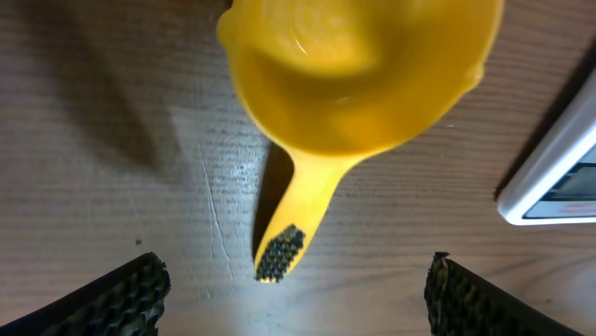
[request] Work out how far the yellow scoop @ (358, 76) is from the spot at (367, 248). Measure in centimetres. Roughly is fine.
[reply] Around 10 cm, point to point.
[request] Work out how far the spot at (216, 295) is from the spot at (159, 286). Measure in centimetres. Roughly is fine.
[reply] Around 7 cm, point to point.
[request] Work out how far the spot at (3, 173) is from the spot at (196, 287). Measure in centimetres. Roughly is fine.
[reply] Around 9 cm, point to point.
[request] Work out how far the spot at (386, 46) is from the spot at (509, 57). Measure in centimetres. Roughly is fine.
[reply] Around 6 cm, point to point.
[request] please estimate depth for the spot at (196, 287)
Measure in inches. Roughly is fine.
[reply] Maybe 6 in.
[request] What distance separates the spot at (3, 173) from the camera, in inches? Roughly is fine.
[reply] It's about 4 in away.
